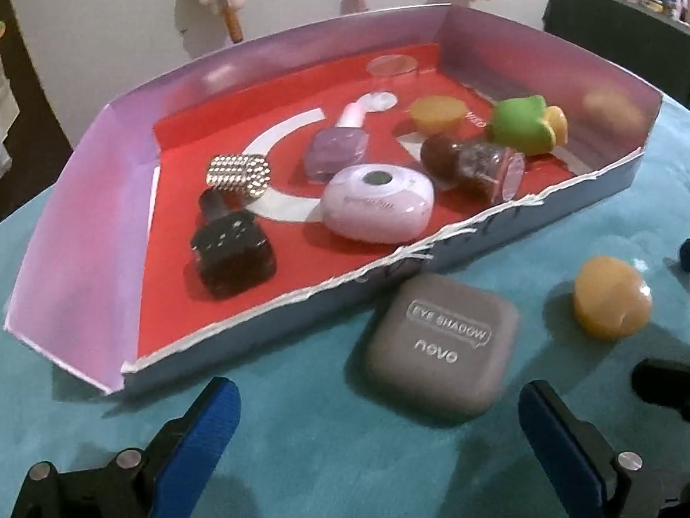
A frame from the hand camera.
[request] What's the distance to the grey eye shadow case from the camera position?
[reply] 12 cm
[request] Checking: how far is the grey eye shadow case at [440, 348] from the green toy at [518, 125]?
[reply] 14 cm
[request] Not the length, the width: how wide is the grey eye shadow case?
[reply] 5 cm
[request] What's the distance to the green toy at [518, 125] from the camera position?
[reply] 18 cm
